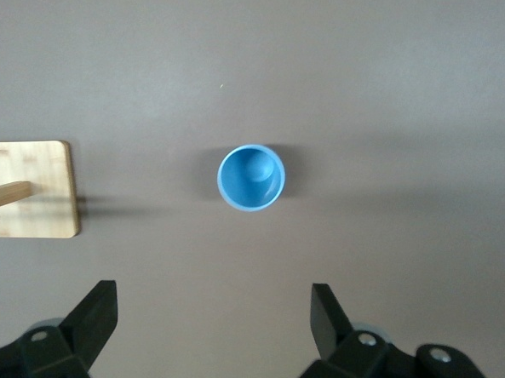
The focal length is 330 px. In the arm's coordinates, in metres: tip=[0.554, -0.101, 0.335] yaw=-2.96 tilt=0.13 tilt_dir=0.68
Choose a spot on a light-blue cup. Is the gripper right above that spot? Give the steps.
Light-blue cup: pixel (252, 171)
Spot straight below the gripper: (251, 189)
Gap right in the picture: about -0.001 m
Gap up in the picture: about 0.022 m
Picture right, in the arm's axes = (cos(yaw), sin(yaw)) = (cos(-2.96), sin(-2.96)) = (-0.984, -0.181)
Picture up, in the arm's axes = (-sin(yaw), cos(yaw)) = (0.181, -0.984)
Move = gap right * picture right + gap up * picture up = -0.001 * (-0.984, -0.181) + 0.022 * (0.181, -0.984) = (0.005, -0.021) m
Target = tip + move = (0.554, -0.101) + (0.005, -0.021) = (0.559, -0.122) m
Distance to move = sqrt(0.005^2 + (-0.021)^2) = 0.022 m
Lined up (within 0.02 m)? 0.022 >= 0.02, so no
